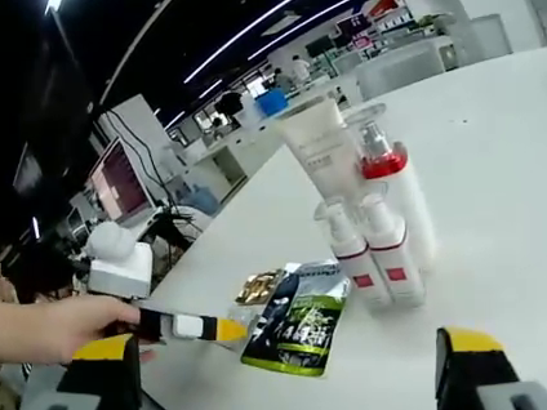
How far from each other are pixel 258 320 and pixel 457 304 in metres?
0.232

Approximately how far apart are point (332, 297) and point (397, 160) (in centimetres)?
16.6

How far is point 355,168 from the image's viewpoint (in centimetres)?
21.9

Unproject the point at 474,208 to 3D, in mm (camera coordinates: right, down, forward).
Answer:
(234, 1, 254)

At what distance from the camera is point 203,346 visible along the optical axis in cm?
33.5

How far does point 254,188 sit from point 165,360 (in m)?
0.572

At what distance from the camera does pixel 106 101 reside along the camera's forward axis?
379.3cm

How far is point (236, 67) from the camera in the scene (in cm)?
509.3

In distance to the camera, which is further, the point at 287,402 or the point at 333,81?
the point at 333,81

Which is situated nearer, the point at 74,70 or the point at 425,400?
the point at 425,400

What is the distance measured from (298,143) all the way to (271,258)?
0.811ft

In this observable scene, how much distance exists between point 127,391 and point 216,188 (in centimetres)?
388.1

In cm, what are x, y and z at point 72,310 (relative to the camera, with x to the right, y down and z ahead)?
(-17.2, 8.6, 17.1)

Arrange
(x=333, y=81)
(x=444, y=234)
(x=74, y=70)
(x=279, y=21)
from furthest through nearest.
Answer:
(x=279, y=21), (x=333, y=81), (x=74, y=70), (x=444, y=234)

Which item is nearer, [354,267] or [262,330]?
[354,267]

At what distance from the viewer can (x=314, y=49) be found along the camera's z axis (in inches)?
176.96

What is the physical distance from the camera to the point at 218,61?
4857 mm

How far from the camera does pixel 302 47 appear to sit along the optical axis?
15.802 ft

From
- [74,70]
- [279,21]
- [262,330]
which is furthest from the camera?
[279,21]

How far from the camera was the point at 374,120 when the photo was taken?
188mm

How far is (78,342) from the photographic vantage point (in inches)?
6.33

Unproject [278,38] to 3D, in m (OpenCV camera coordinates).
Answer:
(0.053, -3.400, 4.768)

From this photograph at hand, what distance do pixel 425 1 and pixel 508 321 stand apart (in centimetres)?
589.6
